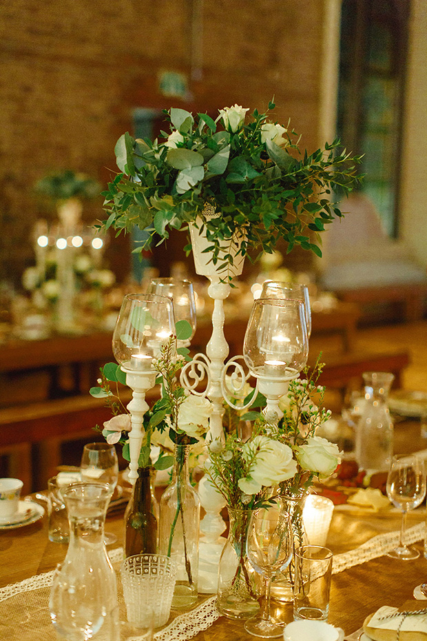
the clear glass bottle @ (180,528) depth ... 157 centimeters
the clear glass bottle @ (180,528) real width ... 6 centimeters
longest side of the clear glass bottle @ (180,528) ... 24 centimeters
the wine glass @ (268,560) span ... 19 centimeters
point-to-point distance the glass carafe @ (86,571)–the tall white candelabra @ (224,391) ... 39 centimeters
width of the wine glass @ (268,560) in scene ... 6 centimeters
